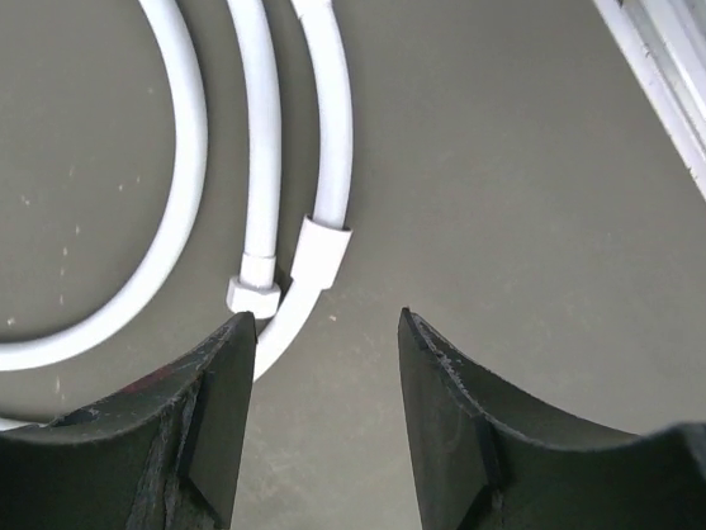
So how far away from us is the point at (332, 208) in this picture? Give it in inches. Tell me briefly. About 8.4 inches from the camera.
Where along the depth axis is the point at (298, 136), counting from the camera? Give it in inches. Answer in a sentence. Its depth is about 8.8 inches.
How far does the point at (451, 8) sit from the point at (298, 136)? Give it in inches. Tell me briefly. Just about 3.3 inches.
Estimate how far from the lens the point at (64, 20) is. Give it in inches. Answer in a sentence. That's 8.5 inches.
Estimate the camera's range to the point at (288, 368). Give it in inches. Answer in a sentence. I'd estimate 10.0 inches.
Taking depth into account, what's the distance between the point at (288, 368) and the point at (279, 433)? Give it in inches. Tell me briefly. Around 1.5 inches.
